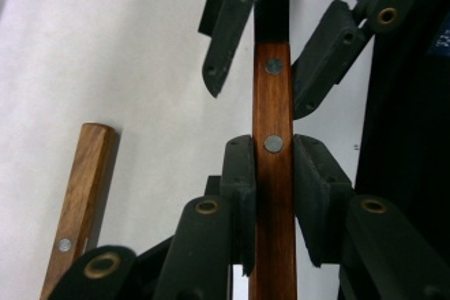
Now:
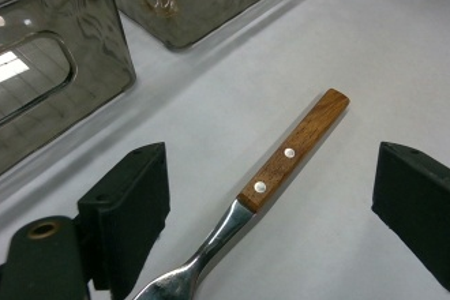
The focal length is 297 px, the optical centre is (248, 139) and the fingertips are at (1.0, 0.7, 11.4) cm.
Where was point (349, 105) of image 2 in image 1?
[116, 129]
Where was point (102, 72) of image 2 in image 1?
out of view
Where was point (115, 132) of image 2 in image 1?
out of view
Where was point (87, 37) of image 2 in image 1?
out of view
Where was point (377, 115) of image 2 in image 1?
[155, 114]
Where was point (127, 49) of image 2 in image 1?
out of view
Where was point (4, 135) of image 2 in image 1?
out of view
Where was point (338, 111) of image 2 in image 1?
[100, 151]
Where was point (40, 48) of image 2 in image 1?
out of view
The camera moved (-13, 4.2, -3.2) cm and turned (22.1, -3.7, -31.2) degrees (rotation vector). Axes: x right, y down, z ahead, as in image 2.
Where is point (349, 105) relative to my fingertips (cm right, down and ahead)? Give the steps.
In image 1: (116, 129)
Lens distortion: small
Corrected for the turn = (116, 129) rotated by (-22.1, 3.7, 31.2) degrees = (129, 177)
Disparity in x = 129 − 349 = -220 px
Pixels from centre = 129 − 248 = -119 px
Depth = (focal length × move right − pixels from centre × move ahead) / disparity = (297 × (-13) − (-119) × (-3.2)) / (-220) = (-3861 − 380.8) / (-220) = -4241.8 / (-220) = 19.3 cm
Right of the camera = (x − centre x) × depth / focal length = (349 − 248) × 19.3 / 297 = 6.6 cm
Down from the camera = (y − centre y) × depth / focal length = (105 − 139) × 19.3 / 297 = -2.2 cm
From the fingertips = (right, down, depth) − fingertips = (6.6, -2.2, 19.3) − (1.0, 0.7, 11.4) = (5.6, -2.9, 7.9) cm
Would the fingertips close on that exact spot? no
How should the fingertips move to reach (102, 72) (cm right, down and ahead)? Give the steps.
In image 1: out of view, so can't triangulate
Depth ≈ 15.8 cm
Right of the camera = (x − centre x) × depth / focal length = (102 − 248) × 15.8 / 297 = -7.8 cm
Down from the camera = (y − centre y) × depth / focal length = (72 − 139) × 15.8 / 297 = -3.6 cm
From the fingertips = (right, down, depth) − fingertips = (-7.8, -3.6, 15.8) − (1.0, 0.7, 11.4) = (-8.8, -4.3, 4.4) cm
Would the fingertips close on that exact spot? no
